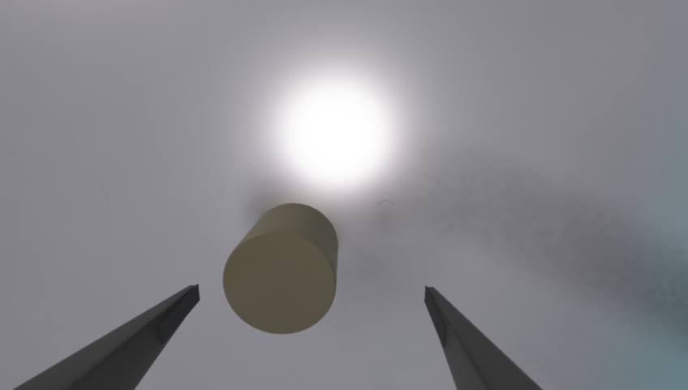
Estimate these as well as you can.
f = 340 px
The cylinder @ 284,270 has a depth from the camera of 13.1 cm.
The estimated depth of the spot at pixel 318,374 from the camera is 19.2 cm.
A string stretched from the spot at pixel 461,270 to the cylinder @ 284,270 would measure 9.6 cm.
